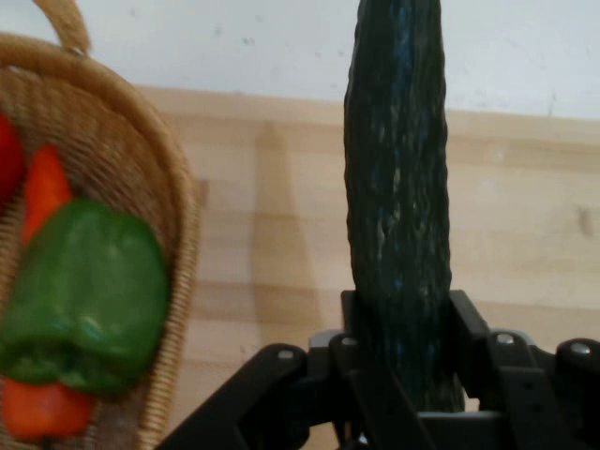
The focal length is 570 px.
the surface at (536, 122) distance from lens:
41 cm
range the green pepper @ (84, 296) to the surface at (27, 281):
3 cm
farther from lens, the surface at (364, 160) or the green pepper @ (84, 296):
The green pepper @ (84, 296)
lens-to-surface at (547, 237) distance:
37 cm
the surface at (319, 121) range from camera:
40 cm
